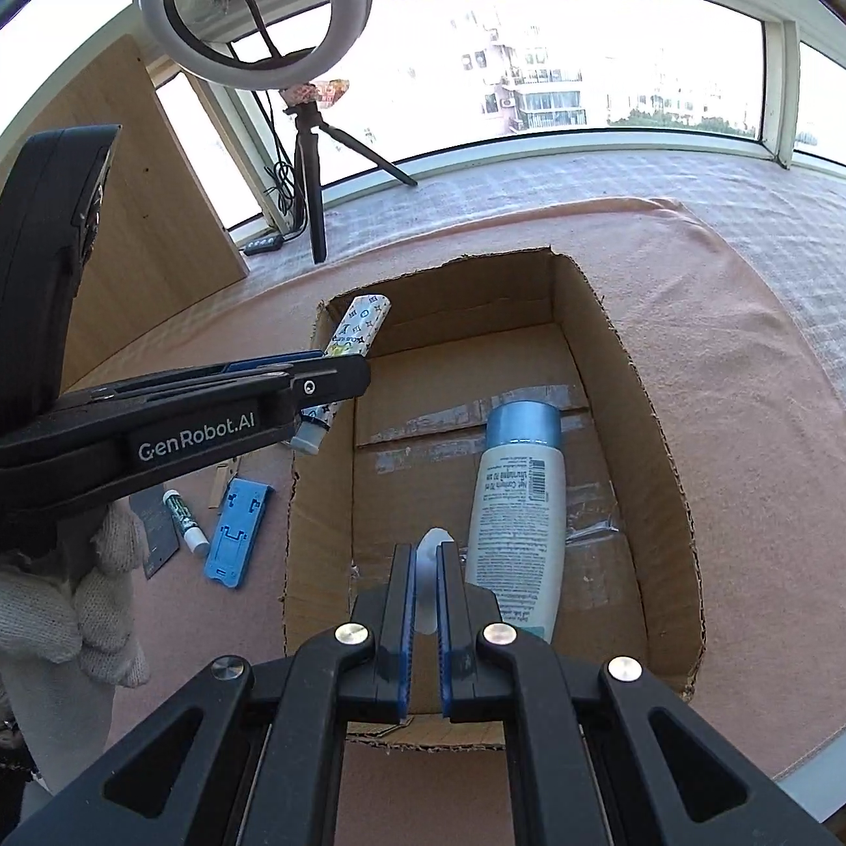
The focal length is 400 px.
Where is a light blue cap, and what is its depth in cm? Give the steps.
Position in the image: (526, 421)
Edges: (487, 424), (559, 424)
Apparent size = 559 - 487 = 72 px
True size ≈ 4.0 cm
Distance from the camera = focal length * true size / apparent size = 400 * 4.0 / 72 = 22.2 cm
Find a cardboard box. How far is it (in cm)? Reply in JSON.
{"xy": [479, 333], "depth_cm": 28.1}
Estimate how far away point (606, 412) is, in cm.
20.9
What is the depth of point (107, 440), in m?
0.065
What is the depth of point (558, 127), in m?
0.431
